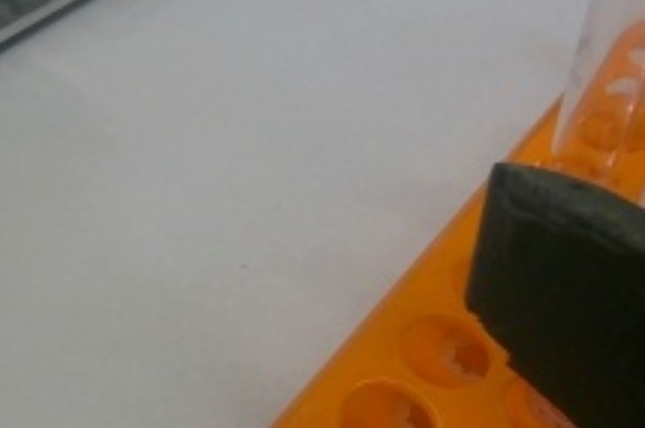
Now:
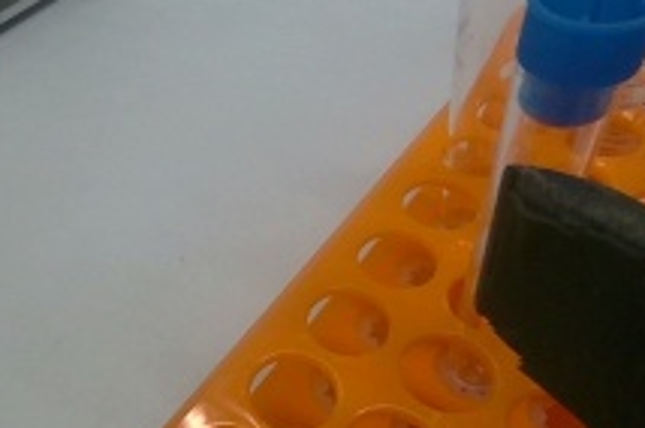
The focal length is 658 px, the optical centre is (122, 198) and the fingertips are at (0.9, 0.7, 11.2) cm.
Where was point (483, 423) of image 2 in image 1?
out of view
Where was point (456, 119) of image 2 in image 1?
[560, 138]
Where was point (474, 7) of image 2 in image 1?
[601, 22]
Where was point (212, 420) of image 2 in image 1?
out of view
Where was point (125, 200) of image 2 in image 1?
[183, 202]
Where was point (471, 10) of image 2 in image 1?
[597, 25]
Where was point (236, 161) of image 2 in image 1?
[302, 167]
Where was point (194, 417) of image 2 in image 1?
out of view
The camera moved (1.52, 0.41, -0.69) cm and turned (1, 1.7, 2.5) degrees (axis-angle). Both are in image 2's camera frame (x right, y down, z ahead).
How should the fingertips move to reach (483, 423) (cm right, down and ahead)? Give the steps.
In image 1: out of view, so can't triangulate
Estimated depth: about 12.6 cm
Right of the camera = (x - centre x) * depth / focal length = (483 - 122) * 12.6 / 658 = 6.9 cm
Down from the camera = (y - centre y) * depth / focal length = (423 - 198) * 12.6 / 658 = 4.3 cm
From the fingertips = (right, down, depth) - fingertips = (6.9, 4.3, 12.6) - (0.9, 0.7, 11.2) = (6.0, 3.6, 1.4) cm
Would the fingertips close on that exact spot? no
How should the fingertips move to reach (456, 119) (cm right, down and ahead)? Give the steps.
In image 1: (560, 138)
Lens distortion: small
Corrected for the turn = (560, 138) rotated by (-1, -1.7, -2.5) degrees = (529, 132)
Disparity in x = 529 - 456 = 73 px
Pixels from centre = 529 - 122 = 407 px
Depth = (focal length * move right - pixels from centre * move ahead) / disparity = (658 * 1.52 - 407 * (-0.69)) / 73 = (1000.16 - (-280.83)) / 73 = 1280.99 / 73 = 17.5 cm
Right of the camera = (x - centre x) * depth / focal length = (456 - 122) * 17.5 / 658 = 8.9 cm
Down from the camera = (y - centre y) * depth / focal length = (119 - 198) * 17.5 / 658 = -2.1 cm
From the fingertips = (right, down, depth) - fingertips = (8.9, -2.1, 17.5) - (0.9, 0.7, 11.2) = (8.0, -2.8, 6.3) cm
Would the fingertips close on that exact spot? no
